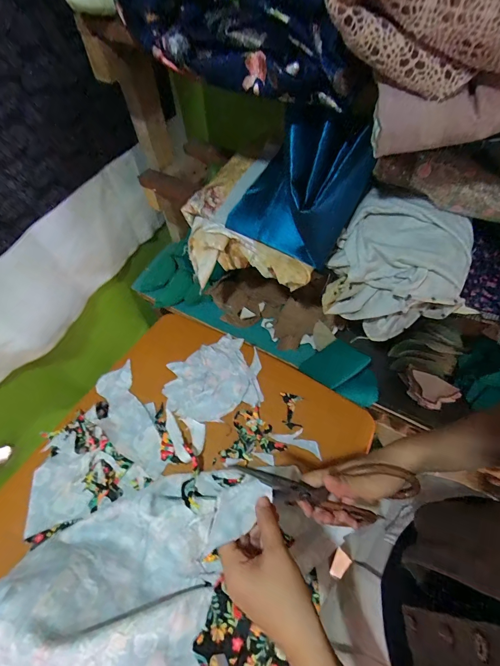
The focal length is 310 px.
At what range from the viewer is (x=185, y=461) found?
50.1cm

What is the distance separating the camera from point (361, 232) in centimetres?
46.9

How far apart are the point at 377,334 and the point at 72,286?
0.676m

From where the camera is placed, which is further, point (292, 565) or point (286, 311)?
point (286, 311)

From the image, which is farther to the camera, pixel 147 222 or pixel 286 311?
pixel 147 222

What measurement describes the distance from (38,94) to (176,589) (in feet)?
2.563

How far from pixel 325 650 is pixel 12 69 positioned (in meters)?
0.795

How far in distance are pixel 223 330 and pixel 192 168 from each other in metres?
0.386

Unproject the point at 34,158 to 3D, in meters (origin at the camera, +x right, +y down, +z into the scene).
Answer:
(-0.377, -0.304, 0.549)

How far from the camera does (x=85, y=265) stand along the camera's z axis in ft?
2.485

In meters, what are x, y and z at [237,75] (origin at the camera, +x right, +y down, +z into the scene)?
(-0.014, -0.291, 0.355)

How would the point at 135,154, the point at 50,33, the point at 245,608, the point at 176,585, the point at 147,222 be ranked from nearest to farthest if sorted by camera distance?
the point at 245,608 → the point at 176,585 → the point at 50,33 → the point at 135,154 → the point at 147,222

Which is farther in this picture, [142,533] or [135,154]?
[135,154]

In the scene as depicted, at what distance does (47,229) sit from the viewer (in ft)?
2.070

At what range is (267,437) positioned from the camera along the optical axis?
0.528m

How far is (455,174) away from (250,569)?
0.496 metres

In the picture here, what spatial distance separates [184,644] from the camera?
379mm

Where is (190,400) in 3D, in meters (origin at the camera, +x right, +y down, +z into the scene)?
(-0.107, 0.120, 0.561)

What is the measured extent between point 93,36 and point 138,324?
684mm

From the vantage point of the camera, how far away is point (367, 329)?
0.526 meters

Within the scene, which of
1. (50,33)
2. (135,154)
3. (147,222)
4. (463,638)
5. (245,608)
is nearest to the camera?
(463,638)

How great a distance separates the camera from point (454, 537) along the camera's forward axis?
0.254 m

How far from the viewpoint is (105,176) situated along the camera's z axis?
2.253 feet
